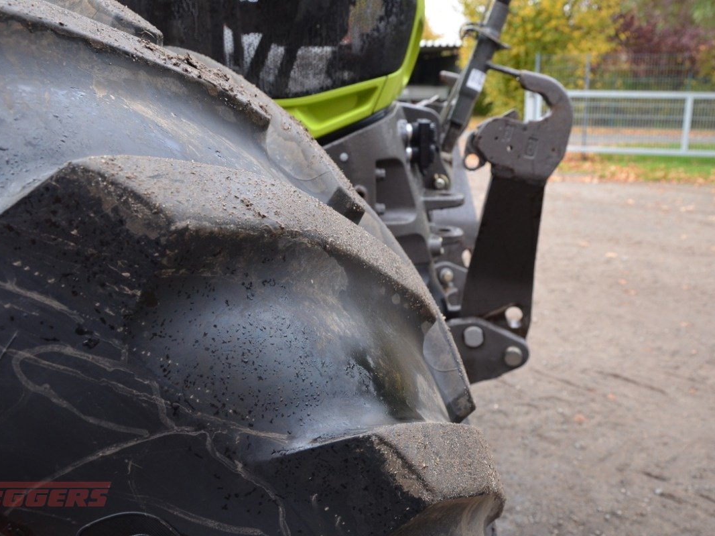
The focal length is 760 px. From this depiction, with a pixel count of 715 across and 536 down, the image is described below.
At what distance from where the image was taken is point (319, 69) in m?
2.11

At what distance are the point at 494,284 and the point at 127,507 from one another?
191cm

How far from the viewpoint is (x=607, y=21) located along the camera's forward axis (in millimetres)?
18089

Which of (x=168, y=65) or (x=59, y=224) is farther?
(x=168, y=65)

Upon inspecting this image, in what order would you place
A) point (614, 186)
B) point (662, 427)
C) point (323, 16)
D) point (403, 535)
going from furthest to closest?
point (614, 186) > point (662, 427) > point (323, 16) > point (403, 535)

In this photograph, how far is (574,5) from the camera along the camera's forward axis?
17933 millimetres

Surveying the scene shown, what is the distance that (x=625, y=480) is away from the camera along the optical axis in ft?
10.3

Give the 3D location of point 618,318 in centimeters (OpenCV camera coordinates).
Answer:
(180, 35, 527)

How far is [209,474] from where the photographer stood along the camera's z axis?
0.81 m

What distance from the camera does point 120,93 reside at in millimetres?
892

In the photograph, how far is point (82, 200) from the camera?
733 mm

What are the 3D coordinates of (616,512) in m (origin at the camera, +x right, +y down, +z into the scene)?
(0.99, 0.93, 2.90)

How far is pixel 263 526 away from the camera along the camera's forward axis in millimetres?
833

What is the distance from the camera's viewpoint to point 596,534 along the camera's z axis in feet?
9.15

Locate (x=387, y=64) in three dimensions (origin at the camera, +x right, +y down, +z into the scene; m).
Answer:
(0.09, -0.61, 2.30)

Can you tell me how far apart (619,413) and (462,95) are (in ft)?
5.72

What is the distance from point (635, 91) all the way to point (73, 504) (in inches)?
604

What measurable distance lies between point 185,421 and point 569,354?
410 cm

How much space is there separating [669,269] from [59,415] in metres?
6.45

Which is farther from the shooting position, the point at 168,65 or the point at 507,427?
the point at 507,427

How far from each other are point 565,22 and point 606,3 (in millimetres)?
1415

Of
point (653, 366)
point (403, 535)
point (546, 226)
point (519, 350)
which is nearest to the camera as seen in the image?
point (403, 535)
